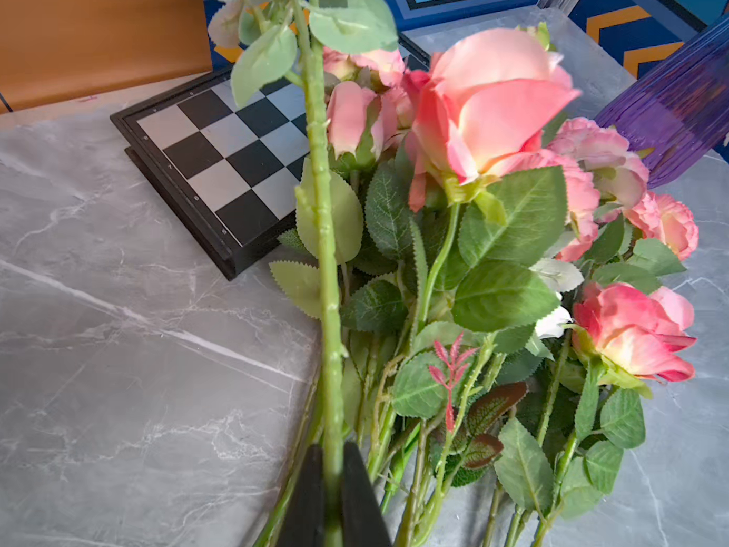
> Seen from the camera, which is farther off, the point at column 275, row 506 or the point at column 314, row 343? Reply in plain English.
That would be the point at column 314, row 343.
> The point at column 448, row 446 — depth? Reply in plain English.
I'd say 18.8 centimeters.
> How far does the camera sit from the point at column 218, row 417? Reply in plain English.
Estimated at 24.0 centimeters.
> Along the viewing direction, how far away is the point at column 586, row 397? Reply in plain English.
I'd say 26.0 centimeters.
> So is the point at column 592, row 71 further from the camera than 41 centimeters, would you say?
Yes.
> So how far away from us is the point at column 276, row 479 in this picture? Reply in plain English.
The camera is 23.4 centimeters from the point at column 276, row 479.
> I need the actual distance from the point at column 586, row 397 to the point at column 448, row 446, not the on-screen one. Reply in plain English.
It's about 13.1 centimeters.
